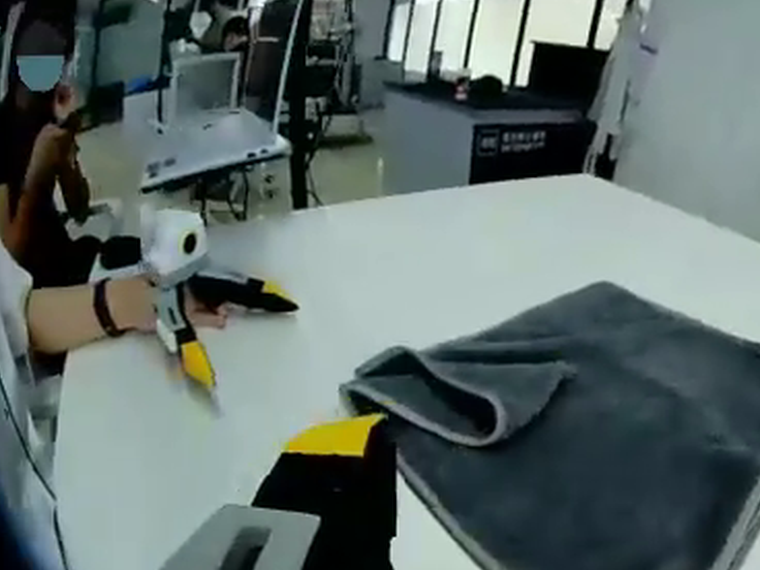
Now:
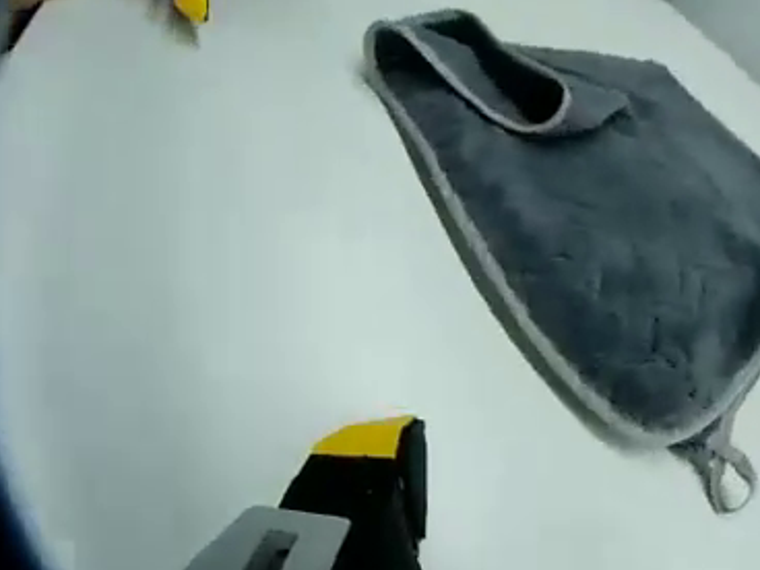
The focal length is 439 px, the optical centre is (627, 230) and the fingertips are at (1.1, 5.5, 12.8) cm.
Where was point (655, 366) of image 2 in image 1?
out of view
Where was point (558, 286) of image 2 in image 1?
[540, 562]
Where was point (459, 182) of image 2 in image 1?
[447, 502]
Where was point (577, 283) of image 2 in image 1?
[555, 555]
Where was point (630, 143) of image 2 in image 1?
[582, 403]
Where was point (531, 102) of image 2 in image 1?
[479, 416]
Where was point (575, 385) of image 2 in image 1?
out of view
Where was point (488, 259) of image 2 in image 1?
[484, 553]
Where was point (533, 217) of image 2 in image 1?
[508, 512]
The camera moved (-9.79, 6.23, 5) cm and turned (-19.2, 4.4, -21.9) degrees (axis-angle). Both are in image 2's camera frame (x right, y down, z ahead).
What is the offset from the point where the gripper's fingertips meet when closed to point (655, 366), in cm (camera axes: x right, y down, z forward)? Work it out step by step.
Same point in image 1: out of view, so can't triangulate
Estimated depth ≈ 19.5 cm
Right of the camera ≈ 1.3 cm
Down from the camera ≈ 6.3 cm
From the fingertips = (right, down, depth) - fingertips = (1.3, 6.3, 19.5) - (1.1, 5.5, 12.8) = (0.2, 0.8, 6.7) cm
Between the fingers? no
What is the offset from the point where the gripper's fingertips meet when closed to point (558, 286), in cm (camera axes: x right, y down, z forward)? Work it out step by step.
Same point in image 1: (540, 562)
Lens distortion: too large to triangulate
Estimated depth ≈ 20.0 cm
Right of the camera = (x - centre x) × depth / focal length = (558 - 627) × 20.0 / 439 = -3.1 cm
Down from the camera = (y - centre y) × depth / focal length = (286 - 230) × 20.0 / 439 = 2.6 cm
From the fingertips = (right, down, depth) - fingertips = (-3.1, 2.6, 20.0) - (1.1, 5.5, 12.8) = (-4.2, -2.9, 7.2) cm
Between the fingers? no
